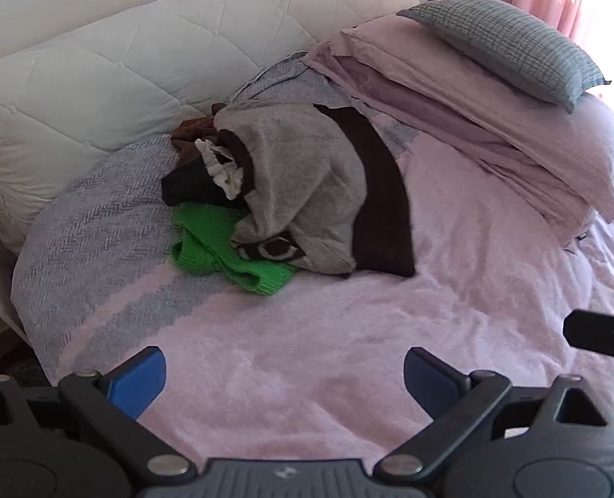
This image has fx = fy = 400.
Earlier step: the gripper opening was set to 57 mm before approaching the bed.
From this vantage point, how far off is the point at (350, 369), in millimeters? 465
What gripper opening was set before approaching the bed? The gripper opening was set to 57 mm.
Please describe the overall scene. A small heap of clothes, including grey, dark brown and green pieces, lies on a bed with pink and grey bedding. Pillows are stacked at the upper right, and a quilted white padded surface runs along the back. The open gripper is visible along the bottom edge.
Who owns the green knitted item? I can't tell from the photo who owns it.
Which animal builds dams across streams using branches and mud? The beaver
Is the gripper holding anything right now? No, its jaws are open and nothing is held between them.
